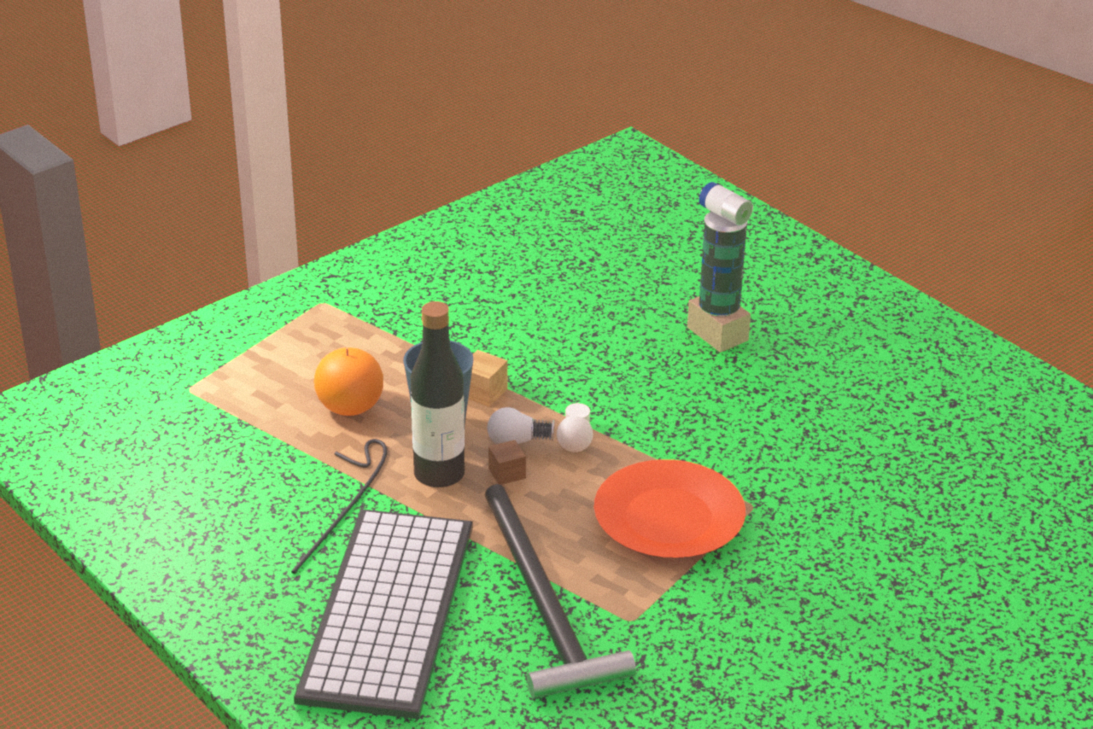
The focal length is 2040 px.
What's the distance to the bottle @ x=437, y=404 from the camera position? 2.29 metres
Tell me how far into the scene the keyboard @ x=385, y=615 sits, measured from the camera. 2.16 metres
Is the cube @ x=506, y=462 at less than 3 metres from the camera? yes
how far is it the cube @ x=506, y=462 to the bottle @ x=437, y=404 0.12 metres
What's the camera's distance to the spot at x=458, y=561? 2.24 metres
